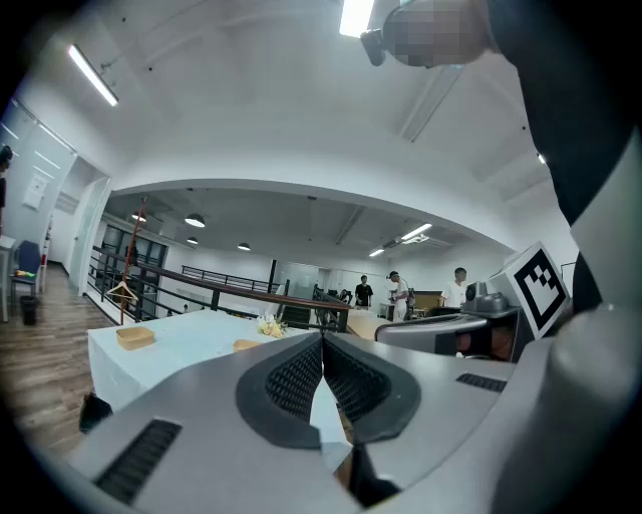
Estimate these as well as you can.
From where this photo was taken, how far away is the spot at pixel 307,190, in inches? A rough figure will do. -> Around 59 in.
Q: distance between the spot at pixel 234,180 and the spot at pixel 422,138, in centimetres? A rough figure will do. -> Around 251 cm.
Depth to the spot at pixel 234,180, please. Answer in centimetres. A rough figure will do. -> Around 141 cm.
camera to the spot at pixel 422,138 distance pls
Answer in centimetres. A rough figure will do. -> Around 154 cm.
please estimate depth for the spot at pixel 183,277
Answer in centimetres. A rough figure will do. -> Around 128 cm.
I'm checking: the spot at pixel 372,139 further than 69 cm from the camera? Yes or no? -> Yes.
